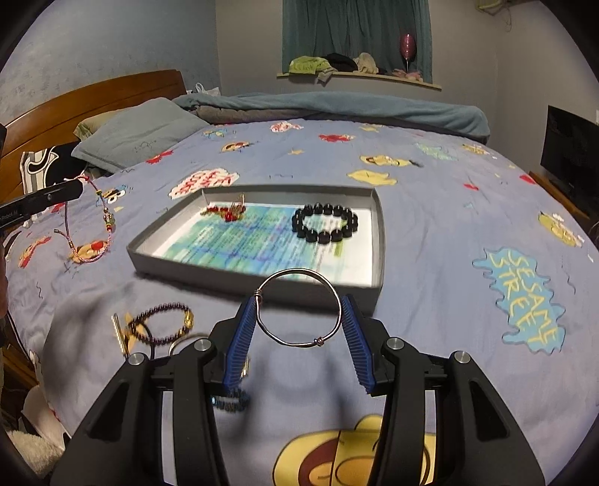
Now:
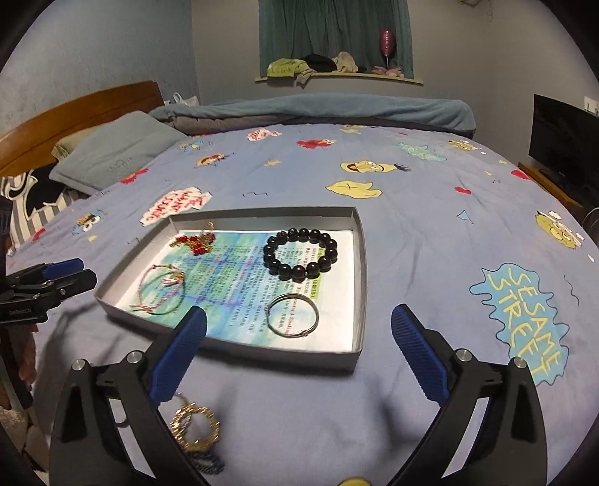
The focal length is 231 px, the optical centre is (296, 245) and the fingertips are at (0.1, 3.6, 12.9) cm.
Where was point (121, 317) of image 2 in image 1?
[153, 268]
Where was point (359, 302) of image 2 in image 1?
[379, 256]
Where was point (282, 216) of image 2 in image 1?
[309, 193]
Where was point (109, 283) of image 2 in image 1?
[140, 240]
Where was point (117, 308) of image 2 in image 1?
[149, 260]
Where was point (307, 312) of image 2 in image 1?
[332, 266]
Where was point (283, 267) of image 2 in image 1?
[310, 232]
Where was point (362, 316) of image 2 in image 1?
[382, 265]
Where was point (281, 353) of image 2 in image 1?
[312, 288]
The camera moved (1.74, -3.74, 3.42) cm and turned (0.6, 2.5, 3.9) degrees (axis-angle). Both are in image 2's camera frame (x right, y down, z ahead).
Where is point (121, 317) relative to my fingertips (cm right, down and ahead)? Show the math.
Match in image 1: (153, 268)
Lens distortion: too large to triangulate
Depth ≈ 19.0 cm
Right of the camera ≈ -19.3 cm
Down from the camera ≈ 8.0 cm
From the fingertips = (right, down, depth) − fingertips = (-19.3, 8.0, 19.0) − (0.1, 3.6, 12.9) = (-19.4, 4.4, 6.1) cm
Between the fingers? no
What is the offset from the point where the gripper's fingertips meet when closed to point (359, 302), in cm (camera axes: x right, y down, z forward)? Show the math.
Match in image 1: (379, 256)
Lens distortion: small
Corrected for the turn = (379, 256) rotated by (-0.6, -2.5, -3.9) degrees = (368, 253)
Shift in y = 253 − 302 = -49 px
Pixels from centre = 253 − 245 = 8 px
Depth = (focal length × move down − pixels from centre × move ahead) ÷ shift = (231 × (-3.74) − 8 × 3.42) ÷ (-49) = (-863.94 − 27.36) ÷ (-49) = -891.3 ÷ (-49) = 18.2 cm
Right of the camera ≈ 5.2 cm
Down from the camera ≈ 4.7 cm
From the fingertips = (right, down, depth) − fingertips = (5.2, 4.7, 18.2) − (0.1, 3.6, 12.9) = (5.1, 1.1, 5.3) cm
Between the fingers? no
